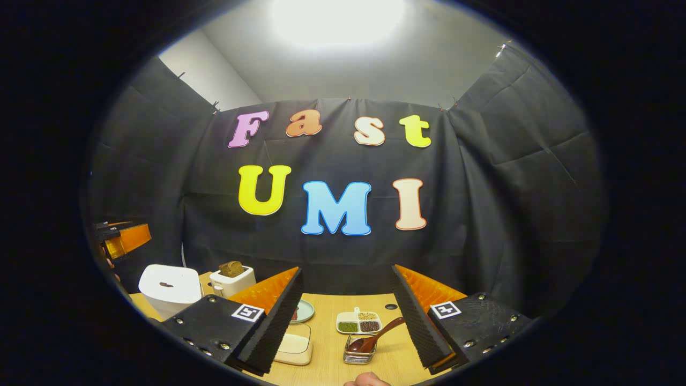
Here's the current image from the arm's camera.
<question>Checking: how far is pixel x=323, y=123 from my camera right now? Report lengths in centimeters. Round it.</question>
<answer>100 cm</answer>
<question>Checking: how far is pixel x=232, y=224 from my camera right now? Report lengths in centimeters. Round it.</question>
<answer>79 cm</answer>
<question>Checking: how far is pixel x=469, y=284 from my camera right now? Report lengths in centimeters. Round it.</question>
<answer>55 cm</answer>
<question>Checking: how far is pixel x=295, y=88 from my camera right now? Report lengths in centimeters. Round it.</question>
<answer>203 cm</answer>
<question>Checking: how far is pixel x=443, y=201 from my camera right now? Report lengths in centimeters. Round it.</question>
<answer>84 cm</answer>
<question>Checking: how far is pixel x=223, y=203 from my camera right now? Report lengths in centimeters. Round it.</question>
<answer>81 cm</answer>
